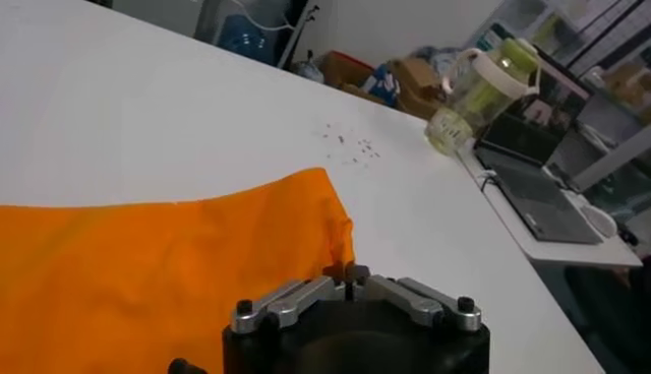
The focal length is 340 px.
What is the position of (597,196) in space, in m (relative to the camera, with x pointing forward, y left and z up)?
(2.406, -1.959, -0.048)

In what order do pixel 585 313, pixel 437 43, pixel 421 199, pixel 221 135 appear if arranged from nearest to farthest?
pixel 221 135 < pixel 421 199 < pixel 585 313 < pixel 437 43

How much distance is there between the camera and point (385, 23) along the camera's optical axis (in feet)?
6.757

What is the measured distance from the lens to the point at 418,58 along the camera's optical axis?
228.3 centimetres

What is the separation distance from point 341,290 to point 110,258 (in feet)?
0.529

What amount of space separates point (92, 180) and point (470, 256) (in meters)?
0.477

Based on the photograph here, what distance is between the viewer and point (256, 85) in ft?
1.622

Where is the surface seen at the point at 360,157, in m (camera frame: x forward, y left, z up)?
(0.517, -0.049, 0.051)

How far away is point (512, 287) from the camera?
0.503 metres

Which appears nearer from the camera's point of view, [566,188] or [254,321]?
[254,321]

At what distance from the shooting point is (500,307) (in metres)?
0.454

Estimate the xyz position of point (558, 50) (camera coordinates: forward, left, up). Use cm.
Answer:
(222.9, -155.4, 94.2)

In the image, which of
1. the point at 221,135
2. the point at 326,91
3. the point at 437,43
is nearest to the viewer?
the point at 221,135

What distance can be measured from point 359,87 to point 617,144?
1706mm

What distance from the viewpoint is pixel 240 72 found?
0.494m

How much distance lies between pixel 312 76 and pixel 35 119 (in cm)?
171.0

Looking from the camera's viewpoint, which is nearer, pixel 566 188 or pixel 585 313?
pixel 566 188

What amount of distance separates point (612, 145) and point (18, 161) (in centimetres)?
271.4

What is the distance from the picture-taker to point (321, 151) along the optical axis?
472 mm

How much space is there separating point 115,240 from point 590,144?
2646 mm

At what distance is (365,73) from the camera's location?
2.219m

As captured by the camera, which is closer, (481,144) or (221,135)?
(221,135)

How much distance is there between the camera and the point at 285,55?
167.0 centimetres
